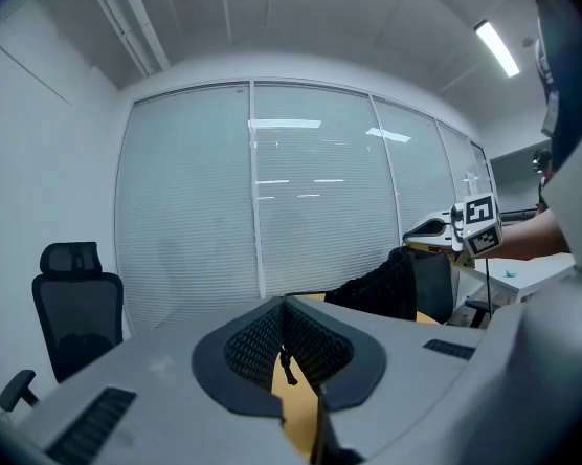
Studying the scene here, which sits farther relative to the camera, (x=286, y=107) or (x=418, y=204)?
(x=418, y=204)

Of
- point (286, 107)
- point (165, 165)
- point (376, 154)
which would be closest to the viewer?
point (165, 165)

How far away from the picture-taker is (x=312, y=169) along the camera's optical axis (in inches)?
39.70

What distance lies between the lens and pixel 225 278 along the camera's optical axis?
0.918m

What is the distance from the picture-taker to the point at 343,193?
1.048 meters

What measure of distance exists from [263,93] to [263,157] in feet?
1.896

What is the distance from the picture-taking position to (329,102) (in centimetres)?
103.9

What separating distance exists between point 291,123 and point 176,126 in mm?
856

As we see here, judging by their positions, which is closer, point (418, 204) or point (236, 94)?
point (236, 94)

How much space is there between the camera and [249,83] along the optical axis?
917 mm

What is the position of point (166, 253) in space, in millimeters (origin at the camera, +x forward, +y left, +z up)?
(845, 793, -152)

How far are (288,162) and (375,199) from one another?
2.257ft

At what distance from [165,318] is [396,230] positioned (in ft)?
5.942

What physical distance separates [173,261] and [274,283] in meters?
0.671

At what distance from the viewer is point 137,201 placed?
2.597ft

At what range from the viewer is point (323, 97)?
1031 mm

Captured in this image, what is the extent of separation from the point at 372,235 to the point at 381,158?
62.5 centimetres

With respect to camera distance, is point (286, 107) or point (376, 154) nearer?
point (286, 107)

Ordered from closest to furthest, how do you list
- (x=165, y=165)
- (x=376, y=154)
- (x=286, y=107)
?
(x=165, y=165) → (x=286, y=107) → (x=376, y=154)

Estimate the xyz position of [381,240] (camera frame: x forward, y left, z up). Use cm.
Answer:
(110.3, -67.2, -6.5)

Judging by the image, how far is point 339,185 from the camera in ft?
3.421

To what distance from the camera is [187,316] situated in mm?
872

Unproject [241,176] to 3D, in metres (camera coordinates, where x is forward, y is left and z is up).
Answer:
(0.930, 0.313, 0.355)
